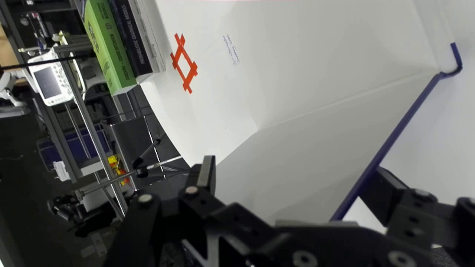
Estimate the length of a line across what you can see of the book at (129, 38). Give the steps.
Real size ≈ 4.7 cm
Edge pixels: (122, 41), (139, 35)
Size in pixels = √((139 - 122)² + (41 - 35)²) = 18 px
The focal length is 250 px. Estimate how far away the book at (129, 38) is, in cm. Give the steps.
Distance = focal length × real size / size in pixels = 250 × 4.7 / 18 = 65.3 cm
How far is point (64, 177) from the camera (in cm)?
258.4
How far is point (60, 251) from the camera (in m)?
4.819
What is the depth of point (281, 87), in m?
0.361
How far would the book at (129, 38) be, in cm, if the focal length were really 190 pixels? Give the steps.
Distance = focal length × real size / size in pixels = 190 × 4.7 / 18 = 49.6 cm
